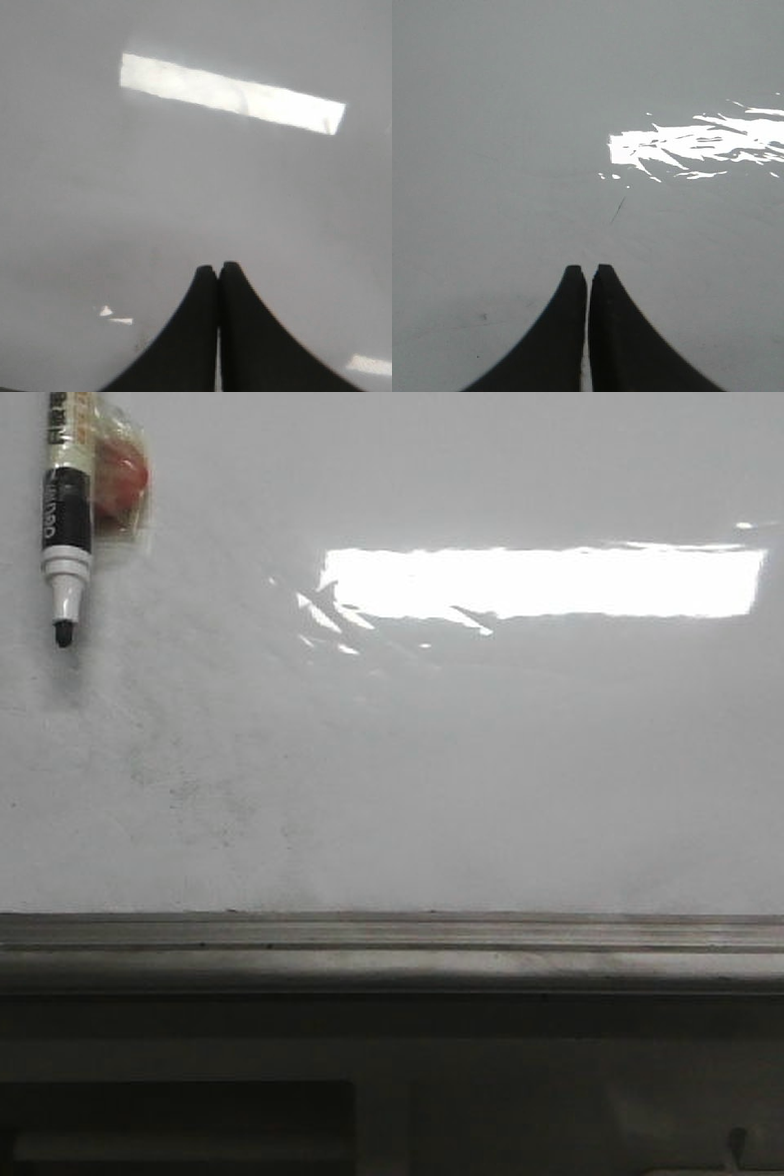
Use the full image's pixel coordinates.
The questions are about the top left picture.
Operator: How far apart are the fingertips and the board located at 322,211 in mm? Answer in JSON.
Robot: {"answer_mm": 100}
